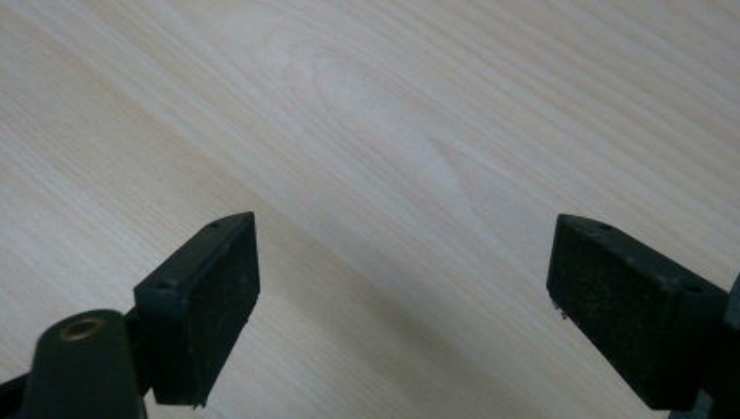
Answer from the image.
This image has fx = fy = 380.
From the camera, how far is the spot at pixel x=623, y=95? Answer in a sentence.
The camera sees the spot at pixel x=623, y=95 at a depth of 185 millimetres.
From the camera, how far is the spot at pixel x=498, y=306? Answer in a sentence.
The camera sees the spot at pixel x=498, y=306 at a depth of 160 millimetres.
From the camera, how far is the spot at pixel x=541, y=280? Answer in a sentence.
The camera sees the spot at pixel x=541, y=280 at a depth of 163 millimetres.
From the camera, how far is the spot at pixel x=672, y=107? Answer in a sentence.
The camera sees the spot at pixel x=672, y=107 at a depth of 184 millimetres.
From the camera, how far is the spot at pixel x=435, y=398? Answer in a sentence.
The camera sees the spot at pixel x=435, y=398 at a depth of 151 millimetres.
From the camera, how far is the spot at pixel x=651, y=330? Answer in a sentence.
The camera sees the spot at pixel x=651, y=330 at a depth of 67 millimetres.
